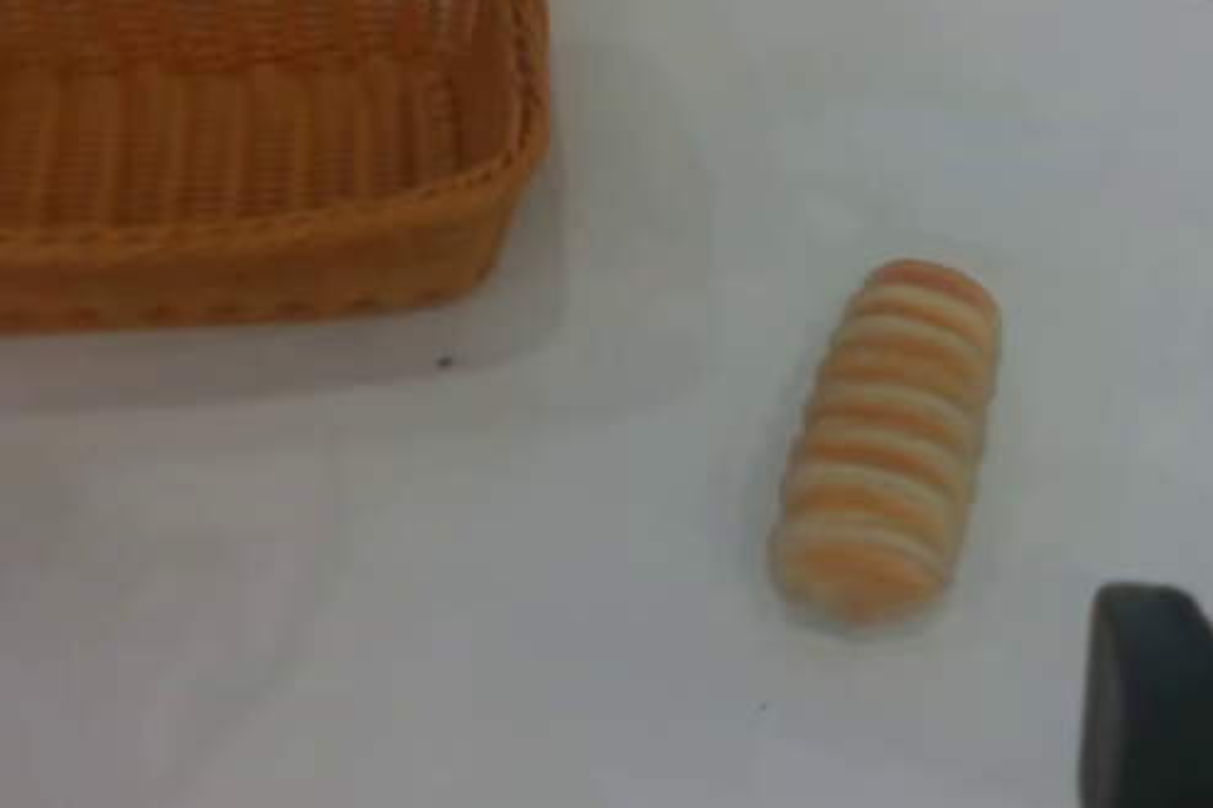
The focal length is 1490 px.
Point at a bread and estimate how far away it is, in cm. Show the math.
Location: (880, 477)
Endpoints: (803, 424), (976, 463)
Size in pixels = sqrt((976 - 803)^2 + (463 - 424)^2) = 177 px
Physical size ≈ 6.1 cm
Depth = focal length * physical size / size in pixels = 1490 * 6.1 / 177 = 51.4 cm
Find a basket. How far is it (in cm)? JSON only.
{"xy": [276, 50], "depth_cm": 62.2}
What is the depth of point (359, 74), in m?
0.624
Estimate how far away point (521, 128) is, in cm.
53.7
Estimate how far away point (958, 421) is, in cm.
51.7
